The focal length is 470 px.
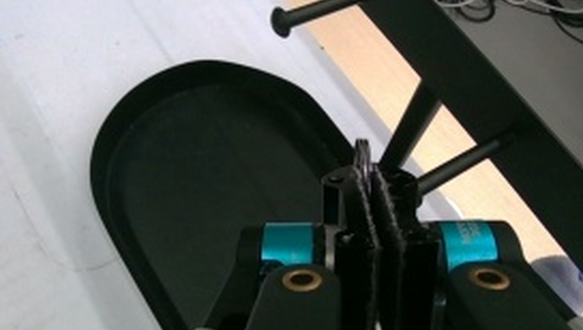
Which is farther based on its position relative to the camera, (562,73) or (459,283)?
(562,73)

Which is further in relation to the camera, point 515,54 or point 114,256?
point 515,54

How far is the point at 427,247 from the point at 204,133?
10.67 inches

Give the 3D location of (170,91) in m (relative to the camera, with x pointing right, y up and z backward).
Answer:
(-0.084, 0.052, -0.335)

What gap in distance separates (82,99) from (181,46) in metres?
0.082

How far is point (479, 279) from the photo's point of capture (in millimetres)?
67

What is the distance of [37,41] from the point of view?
14.04 inches

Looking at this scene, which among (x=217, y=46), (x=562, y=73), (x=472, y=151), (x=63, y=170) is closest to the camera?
(x=472, y=151)

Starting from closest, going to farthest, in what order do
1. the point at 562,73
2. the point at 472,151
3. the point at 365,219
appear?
the point at 365,219 → the point at 472,151 → the point at 562,73

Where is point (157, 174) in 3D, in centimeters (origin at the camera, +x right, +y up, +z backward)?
(-8.9, -0.7, -31.6)

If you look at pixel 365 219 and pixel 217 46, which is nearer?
pixel 365 219

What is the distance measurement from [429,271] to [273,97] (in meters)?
0.274

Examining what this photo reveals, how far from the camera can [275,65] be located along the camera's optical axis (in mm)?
368

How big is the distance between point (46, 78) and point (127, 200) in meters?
0.114

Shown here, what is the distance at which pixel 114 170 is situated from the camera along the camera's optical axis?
1.026 feet

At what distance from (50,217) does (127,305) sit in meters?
0.076

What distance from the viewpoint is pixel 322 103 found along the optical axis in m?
0.356

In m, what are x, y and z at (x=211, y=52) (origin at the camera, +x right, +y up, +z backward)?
(-0.061, 0.086, -0.366)

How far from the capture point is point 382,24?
0.535 ft

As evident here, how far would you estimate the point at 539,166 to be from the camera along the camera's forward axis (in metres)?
0.130

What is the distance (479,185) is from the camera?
0.342 m

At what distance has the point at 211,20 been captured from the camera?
381 millimetres

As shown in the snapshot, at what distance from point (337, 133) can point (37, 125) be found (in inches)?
8.00
